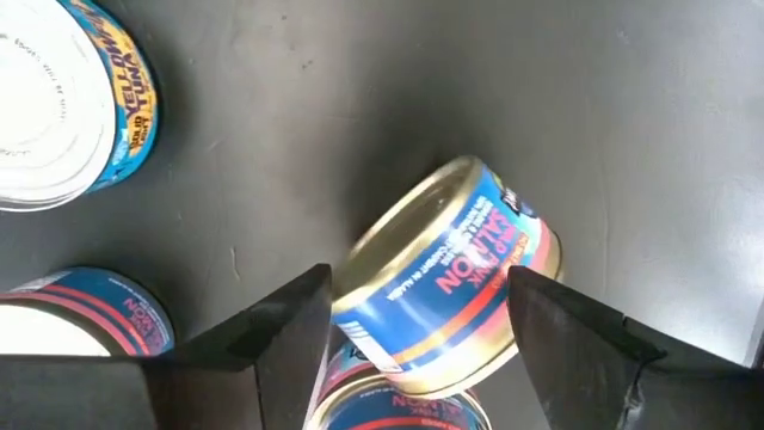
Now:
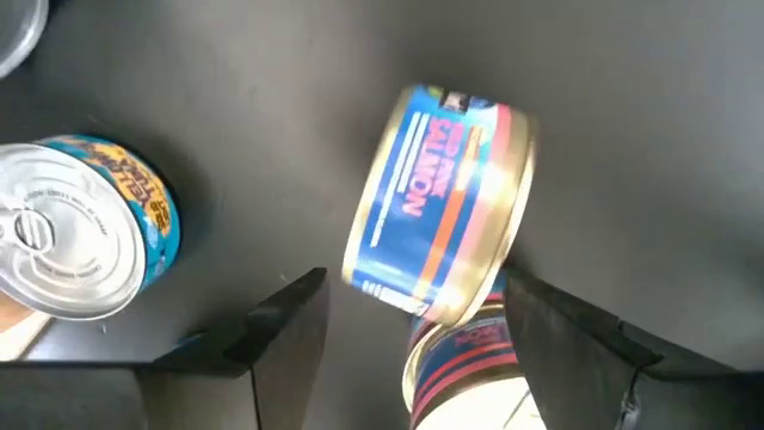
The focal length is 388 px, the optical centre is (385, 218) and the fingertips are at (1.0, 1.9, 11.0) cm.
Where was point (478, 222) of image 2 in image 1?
[494, 324]
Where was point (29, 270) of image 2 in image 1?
out of view
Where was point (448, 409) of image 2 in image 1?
out of view
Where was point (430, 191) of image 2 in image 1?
[468, 276]
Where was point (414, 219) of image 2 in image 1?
[442, 294]
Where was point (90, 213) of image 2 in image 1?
[57, 90]
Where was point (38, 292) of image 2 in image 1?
out of view
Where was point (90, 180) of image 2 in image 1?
[80, 58]
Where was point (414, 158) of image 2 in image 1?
[468, 240]
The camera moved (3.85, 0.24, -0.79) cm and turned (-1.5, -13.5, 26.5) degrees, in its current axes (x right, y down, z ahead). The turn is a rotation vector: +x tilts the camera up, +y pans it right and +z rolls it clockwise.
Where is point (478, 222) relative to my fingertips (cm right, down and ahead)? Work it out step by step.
In image 1: (494, 324)
Lens distortion: small
With the camera's turn undone = (494, 324) rotated by (1.5, 13.5, -26.5) degrees = (637, 237)
Shift in x = 637 - 478 = 159 px
Pixels from centre = 637 - 385 = 252 px
Depth = (focal length * move right - pixels from centre * move ahead) / shift = (388 * 3.85 - 252 * (-0.79)) / 159 = (1493.8 - (-199.08)) / 159 = 1692.88 / 159 = 10.6 cm
Right of the camera = (x - centre x) * depth / focal length = (478 - 385) * 10.6 / 388 = 2.5 cm
Down from the camera = (y - centre y) * depth / focal length = (222 - 218) * 10.6 / 388 = 0.1 cm
From the fingertips = (right, down, depth) - fingertips = (2.5, 0.1, 10.6) - (1.0, 1.9, 11.0) = (1.5, -1.8, -0.4) cm
Between the fingers? maybe
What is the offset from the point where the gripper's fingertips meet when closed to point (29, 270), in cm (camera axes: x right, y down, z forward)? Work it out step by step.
In image 1: out of view, so can't triangulate
Estimated depth: about 17.9 cm
Right of the camera: about -16.7 cm
Down from the camera: about 2.4 cm
From the fingertips = (right, down, depth) - fingertips = (-16.7, 2.4, 17.9) - (1.0, 1.9, 11.0) = (-17.7, 0.5, 6.9) cm
Between the fingers? no
